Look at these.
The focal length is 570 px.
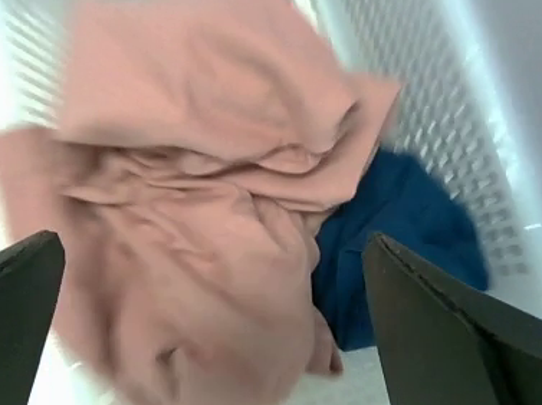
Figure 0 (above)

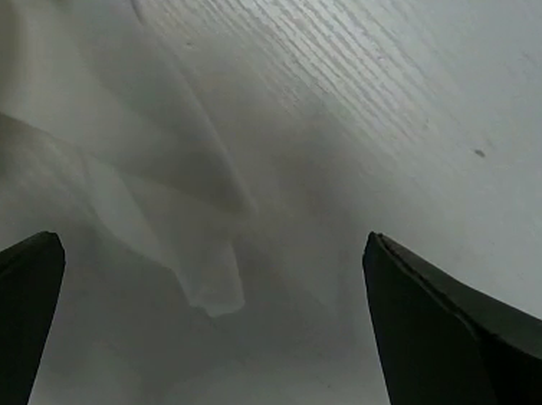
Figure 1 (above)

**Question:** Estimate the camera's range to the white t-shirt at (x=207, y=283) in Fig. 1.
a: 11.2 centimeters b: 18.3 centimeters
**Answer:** b

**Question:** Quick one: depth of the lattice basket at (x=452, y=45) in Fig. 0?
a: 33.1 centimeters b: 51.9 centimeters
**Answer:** a

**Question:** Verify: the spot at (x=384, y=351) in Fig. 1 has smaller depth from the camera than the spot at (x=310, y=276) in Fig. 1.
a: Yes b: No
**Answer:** a

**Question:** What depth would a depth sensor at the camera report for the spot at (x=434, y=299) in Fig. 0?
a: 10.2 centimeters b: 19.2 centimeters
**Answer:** a

